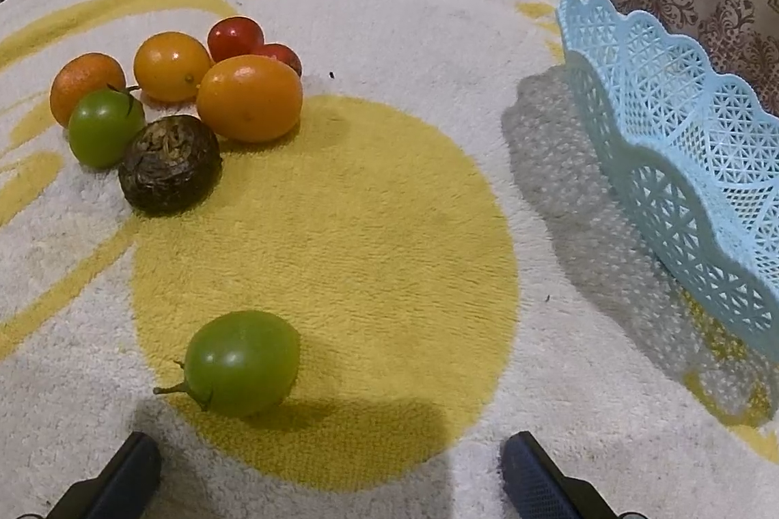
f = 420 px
The green fruit at (242, 357) less wide than 0.07 metres? Return a boolean.
Answer: True
Which has the larger distance to the camera, the orange fruit at (250, 95) or the green fruit at (242, 357)?
Answer: orange fruit
